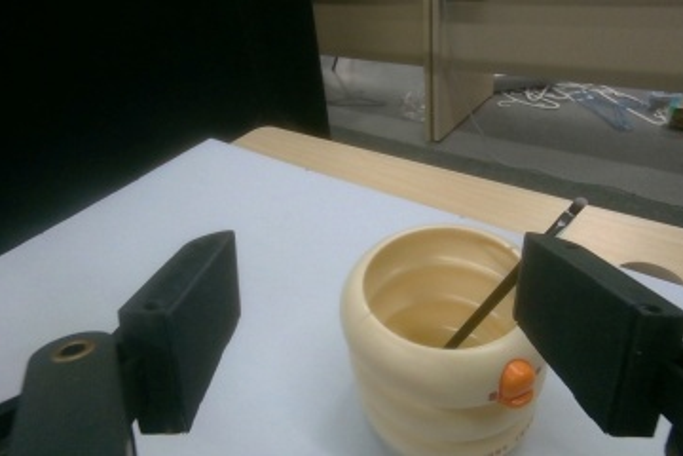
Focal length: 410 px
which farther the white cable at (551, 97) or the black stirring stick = the white cable
